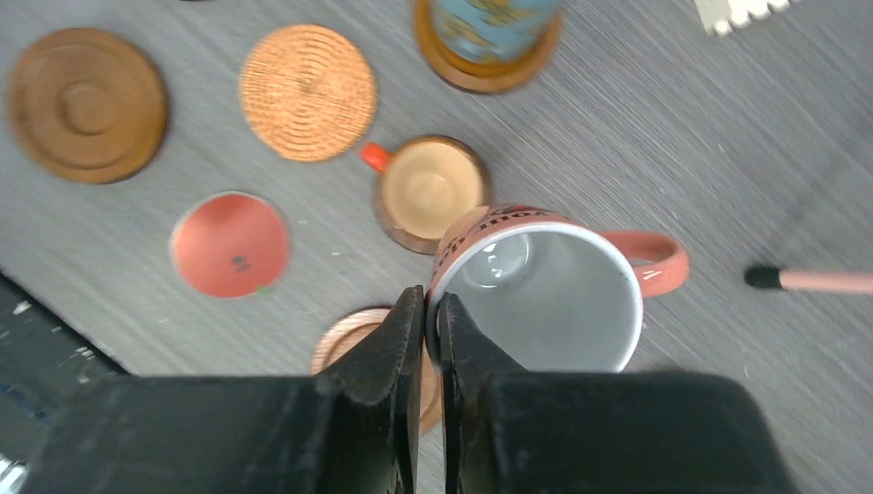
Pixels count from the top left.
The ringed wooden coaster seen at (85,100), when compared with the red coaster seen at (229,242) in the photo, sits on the left.
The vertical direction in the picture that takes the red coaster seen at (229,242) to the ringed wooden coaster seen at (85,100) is up.
